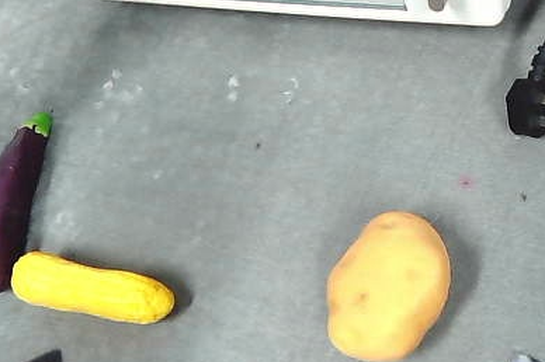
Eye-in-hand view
- Quick one: depth of the orange-brown potato? Reply in plain English.
- Depth: 13.7 inches.
- Would you mind estimating how wide the yellow corn cob is? Reply in plain English.
- It measures about 1.4 inches.
- Which lies at a shorter distance from the camera: the purple eggplant or the yellow corn cob? Reply in plain English.
- Looks like the yellow corn cob.
